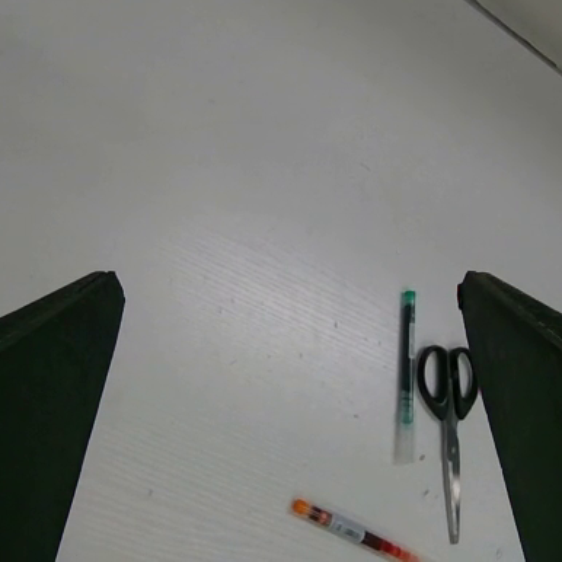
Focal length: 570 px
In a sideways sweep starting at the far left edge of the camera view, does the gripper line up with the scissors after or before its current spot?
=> After.
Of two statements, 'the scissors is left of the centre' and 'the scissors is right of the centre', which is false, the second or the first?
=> The first.
